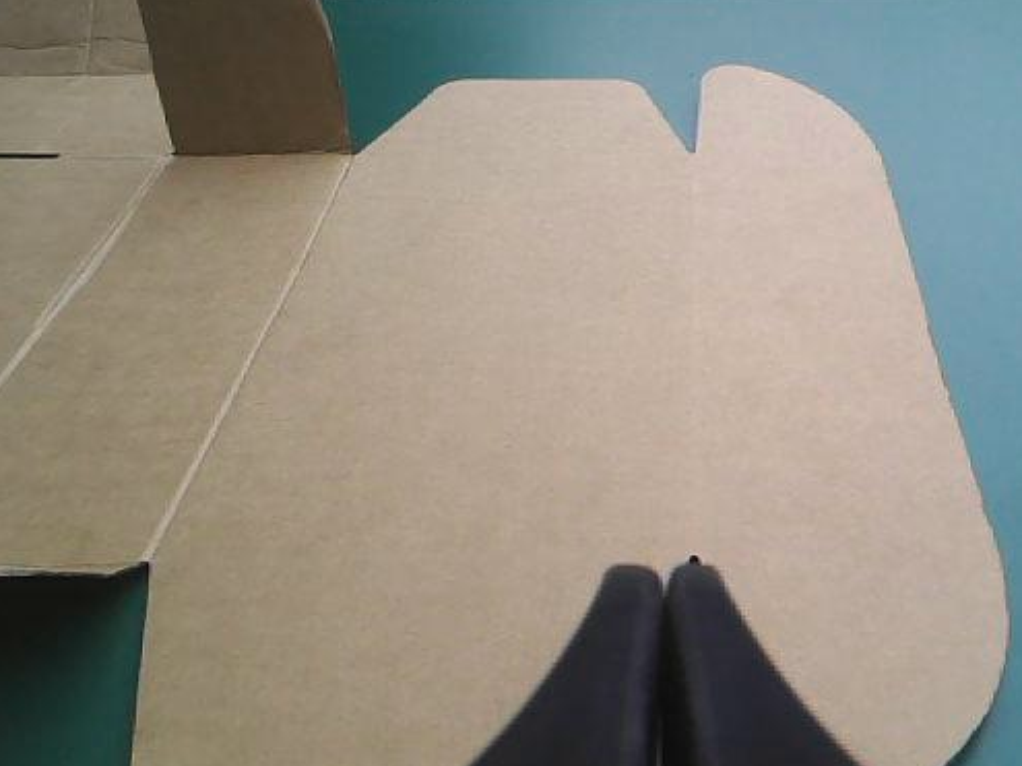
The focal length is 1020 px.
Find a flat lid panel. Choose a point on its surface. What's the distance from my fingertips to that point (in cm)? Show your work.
Where the fingertips would meet: pixel (661, 637), depth ≈ 12.2 cm
Flat lid panel: pixel (593, 378), depth ≈ 40.8 cm
Forward = object depth - fingertip depth = 40.8 - 12.2 = 28.6 cm
Right of the fingertips ≈ -2.4 cm
Down from the fingertips ≈ -2.8 cm
Total distance = √(forward² + right² + down²) = √(28.6² + (-2.4)² + (-2.8)²) = 28.8 cm
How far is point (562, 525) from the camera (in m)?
0.351
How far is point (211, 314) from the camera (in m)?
0.436
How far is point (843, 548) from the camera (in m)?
0.344
